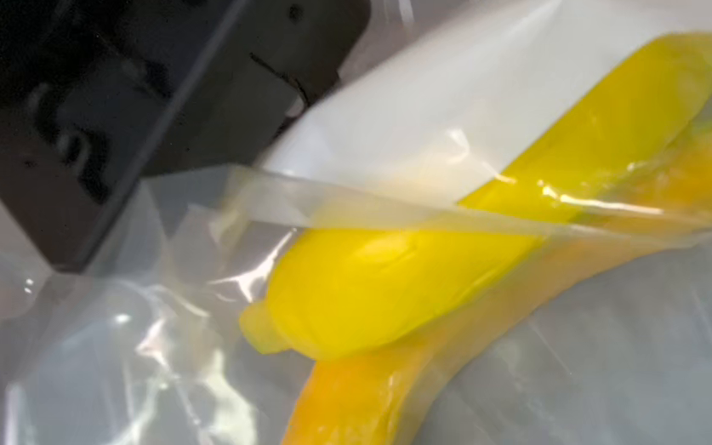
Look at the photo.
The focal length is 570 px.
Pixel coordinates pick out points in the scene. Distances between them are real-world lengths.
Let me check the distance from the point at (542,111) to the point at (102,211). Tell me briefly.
Roughly 0.078 m in a straight line.
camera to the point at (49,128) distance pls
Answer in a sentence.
The point at (49,128) sits about 0.121 m away.
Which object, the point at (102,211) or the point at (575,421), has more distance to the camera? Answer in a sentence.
The point at (575,421) is the more distant one.
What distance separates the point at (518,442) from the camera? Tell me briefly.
0.143 m, roughly.
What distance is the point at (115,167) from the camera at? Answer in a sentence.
That's 0.113 m.
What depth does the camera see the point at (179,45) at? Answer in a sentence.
The camera is 0.109 m from the point at (179,45).
